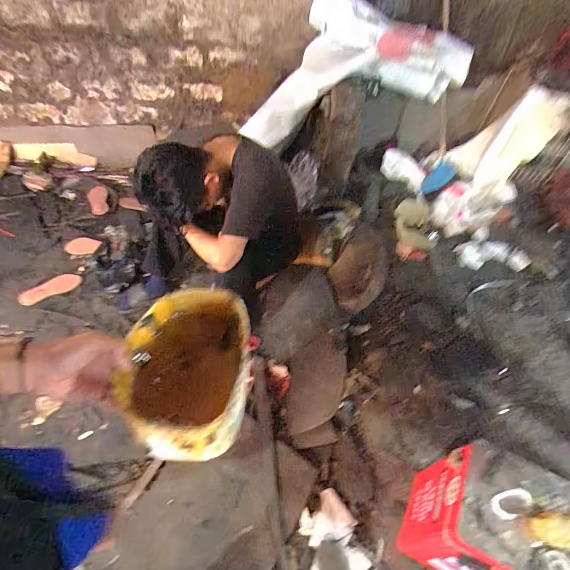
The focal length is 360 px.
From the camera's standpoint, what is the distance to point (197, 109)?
177.4cm

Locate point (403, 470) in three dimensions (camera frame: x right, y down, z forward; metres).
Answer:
(0.369, 0.578, 1.106)

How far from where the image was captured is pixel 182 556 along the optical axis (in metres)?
0.958

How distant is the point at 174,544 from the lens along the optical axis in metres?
0.973

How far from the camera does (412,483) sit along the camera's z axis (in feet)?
3.490

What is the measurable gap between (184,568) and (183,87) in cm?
185.1

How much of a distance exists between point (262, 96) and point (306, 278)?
1009 millimetres

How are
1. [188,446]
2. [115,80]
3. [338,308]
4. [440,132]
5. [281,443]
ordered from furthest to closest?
[440,132] → [115,80] → [338,308] → [281,443] → [188,446]

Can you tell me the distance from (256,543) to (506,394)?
3.151 ft

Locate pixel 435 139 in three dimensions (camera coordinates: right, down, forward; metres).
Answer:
(0.800, -0.775, 1.995)

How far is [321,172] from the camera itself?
161.7cm

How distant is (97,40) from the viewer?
1.506 meters

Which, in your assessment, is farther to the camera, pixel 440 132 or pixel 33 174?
pixel 440 132

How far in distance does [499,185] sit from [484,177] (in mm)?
89

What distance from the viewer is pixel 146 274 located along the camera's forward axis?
59.30 inches

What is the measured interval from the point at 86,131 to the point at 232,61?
2.589 ft

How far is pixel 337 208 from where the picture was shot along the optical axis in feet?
5.286

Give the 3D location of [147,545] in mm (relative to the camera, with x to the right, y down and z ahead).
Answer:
(-387, 732, 965)

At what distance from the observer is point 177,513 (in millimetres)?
1014

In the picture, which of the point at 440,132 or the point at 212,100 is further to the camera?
the point at 440,132

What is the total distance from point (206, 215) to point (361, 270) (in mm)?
620

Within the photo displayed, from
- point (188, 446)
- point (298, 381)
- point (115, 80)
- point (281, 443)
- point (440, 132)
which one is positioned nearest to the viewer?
point (188, 446)

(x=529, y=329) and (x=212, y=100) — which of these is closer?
(x=529, y=329)
